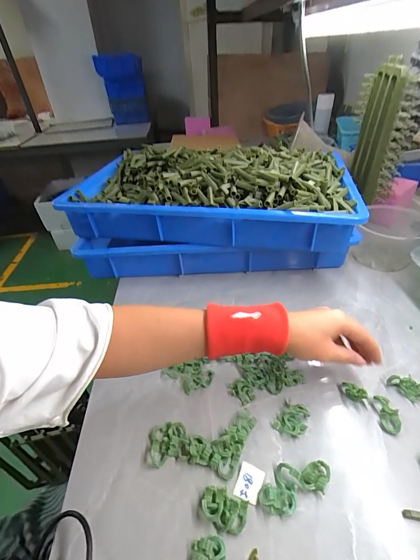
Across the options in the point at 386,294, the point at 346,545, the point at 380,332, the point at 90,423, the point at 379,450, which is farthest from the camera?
the point at 386,294

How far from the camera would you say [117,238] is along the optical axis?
59.4 centimetres

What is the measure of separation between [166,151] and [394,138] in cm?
49.7

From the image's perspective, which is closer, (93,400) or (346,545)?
(346,545)

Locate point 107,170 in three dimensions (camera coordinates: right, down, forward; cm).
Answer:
(-25.6, -27.2, 73.0)

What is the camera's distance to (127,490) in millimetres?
318

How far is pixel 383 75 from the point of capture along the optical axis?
2.008 ft

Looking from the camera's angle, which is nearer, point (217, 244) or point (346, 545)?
point (346, 545)

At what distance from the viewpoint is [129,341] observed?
31.1 centimetres

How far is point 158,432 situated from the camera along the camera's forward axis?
0.362 meters

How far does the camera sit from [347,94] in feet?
4.135

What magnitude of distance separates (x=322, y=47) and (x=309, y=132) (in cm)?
58.0

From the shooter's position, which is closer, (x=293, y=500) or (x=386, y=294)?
(x=293, y=500)

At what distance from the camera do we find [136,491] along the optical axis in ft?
1.040

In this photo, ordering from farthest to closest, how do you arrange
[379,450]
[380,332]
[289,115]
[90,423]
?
1. [289,115]
2. [380,332]
3. [90,423]
4. [379,450]

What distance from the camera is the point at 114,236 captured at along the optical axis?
59.1 cm

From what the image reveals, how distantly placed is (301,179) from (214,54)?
1.121 meters

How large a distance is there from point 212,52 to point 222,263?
3.898 feet

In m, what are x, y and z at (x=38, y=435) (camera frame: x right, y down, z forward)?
(-0.454, 0.410, 0.773)

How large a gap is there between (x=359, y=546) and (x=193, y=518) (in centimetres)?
15.8

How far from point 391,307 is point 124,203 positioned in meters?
0.513

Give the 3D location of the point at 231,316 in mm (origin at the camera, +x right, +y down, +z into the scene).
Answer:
(25, 42, 336)

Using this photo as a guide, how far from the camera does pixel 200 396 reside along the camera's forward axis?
400 mm
